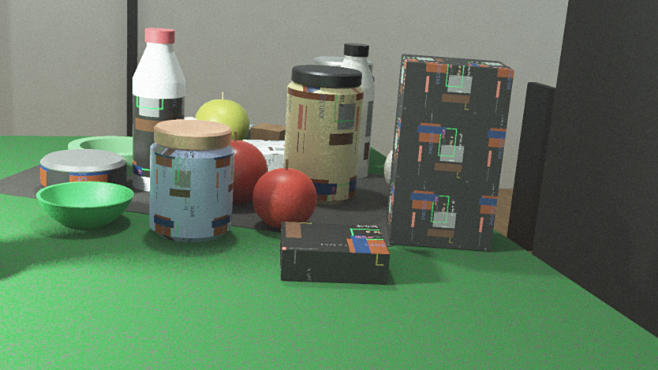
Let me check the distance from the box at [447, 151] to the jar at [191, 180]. Approx. 22.6cm
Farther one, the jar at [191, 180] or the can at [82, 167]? The can
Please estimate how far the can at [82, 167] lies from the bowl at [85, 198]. Approx. 3.9cm
